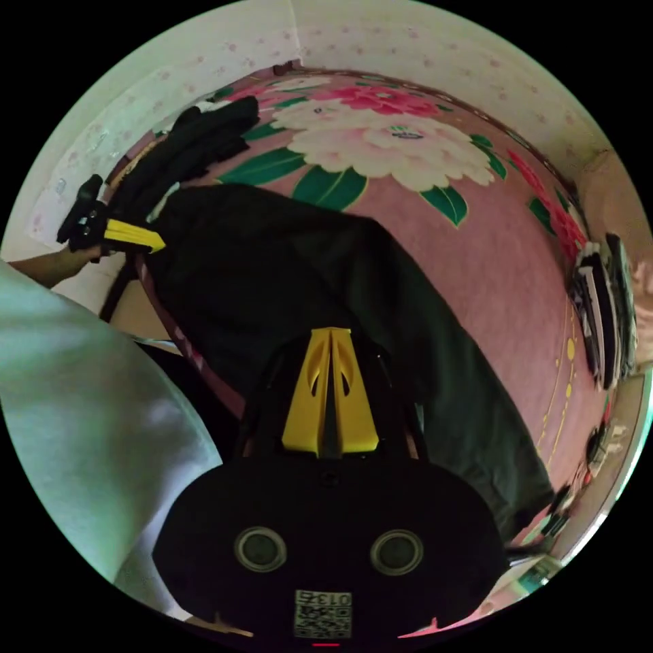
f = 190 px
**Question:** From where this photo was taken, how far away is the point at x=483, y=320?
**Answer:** 11.0 inches.

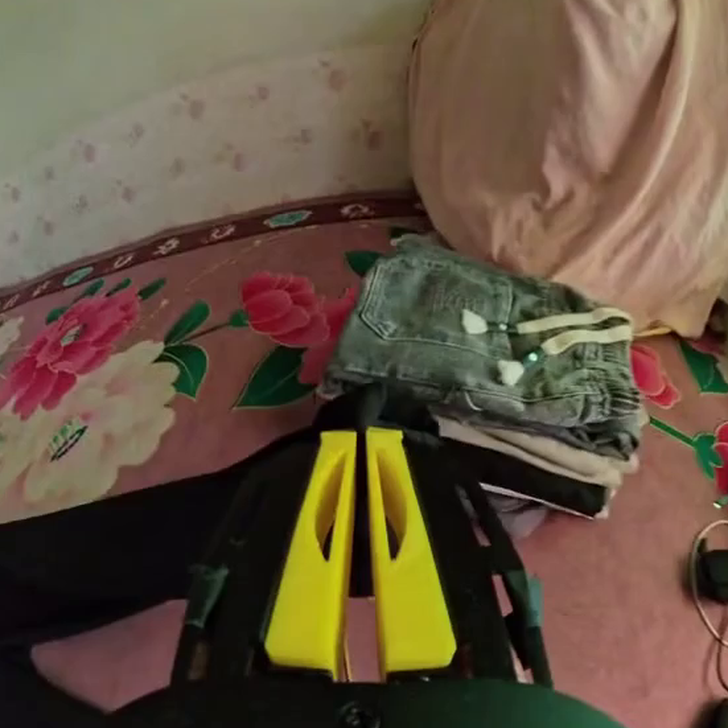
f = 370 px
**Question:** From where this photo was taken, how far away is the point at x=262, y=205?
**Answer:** 55.1 inches.

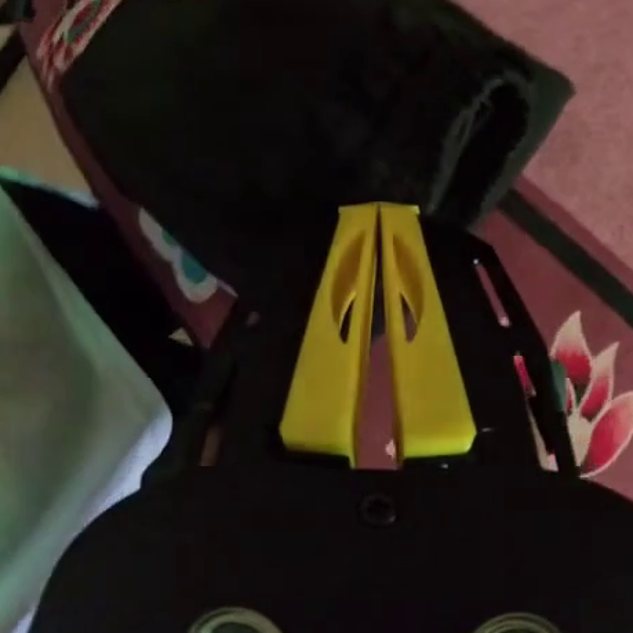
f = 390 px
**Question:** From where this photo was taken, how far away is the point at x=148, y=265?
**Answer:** 14.0 inches.

